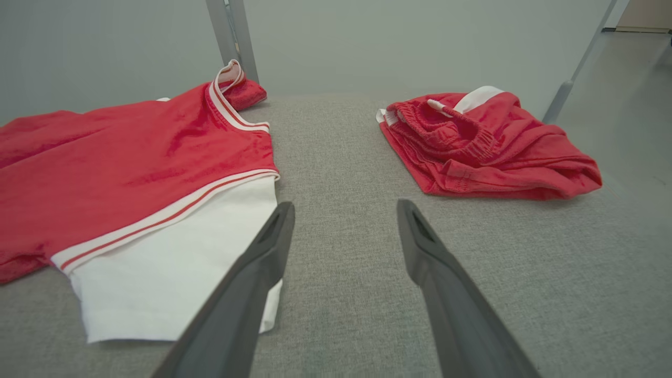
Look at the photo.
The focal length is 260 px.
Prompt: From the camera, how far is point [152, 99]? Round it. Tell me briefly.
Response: The range from the camera to point [152, 99] is 0.65 m.

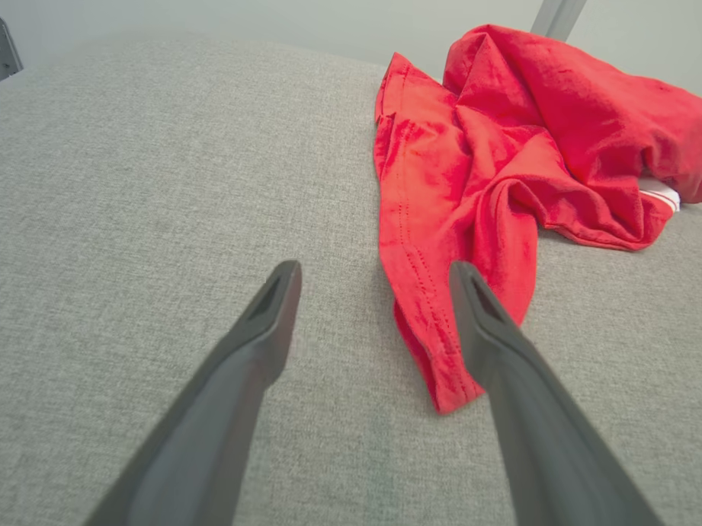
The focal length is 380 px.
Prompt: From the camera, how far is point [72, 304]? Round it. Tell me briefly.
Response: The range from the camera to point [72, 304] is 0.16 m.

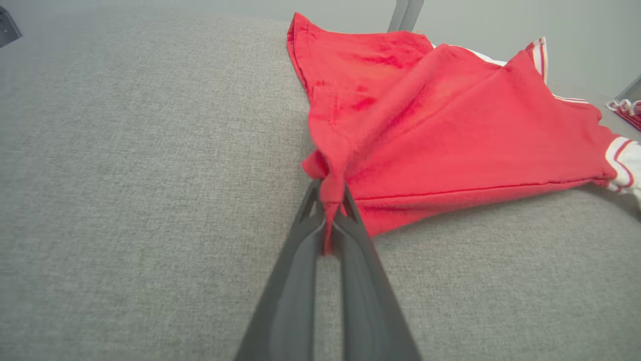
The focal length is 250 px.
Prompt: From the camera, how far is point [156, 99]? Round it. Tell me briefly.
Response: The range from the camera to point [156, 99] is 0.18 m.

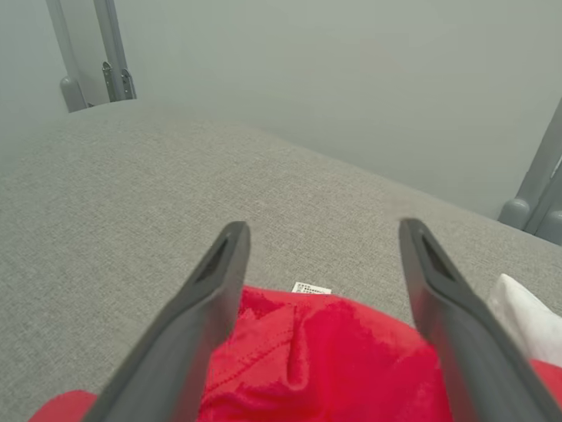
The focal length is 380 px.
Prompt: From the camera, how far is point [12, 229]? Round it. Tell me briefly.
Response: The range from the camera to point [12, 229] is 0.31 m.

